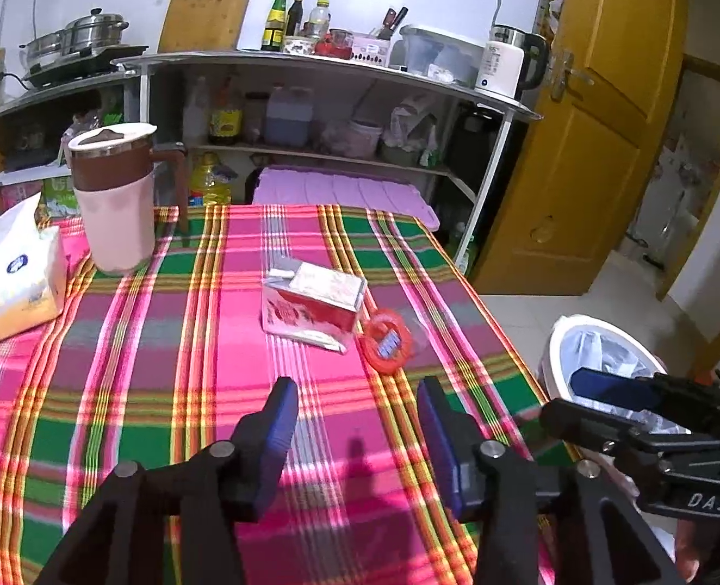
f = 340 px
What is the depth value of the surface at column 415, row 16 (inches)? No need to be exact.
36 inches.
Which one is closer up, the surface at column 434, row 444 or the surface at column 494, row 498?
I'd say the surface at column 494, row 498.
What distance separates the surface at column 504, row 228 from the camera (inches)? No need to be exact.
Estimated at 43 inches.
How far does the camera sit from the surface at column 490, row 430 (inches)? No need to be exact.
The depth is 9 inches.
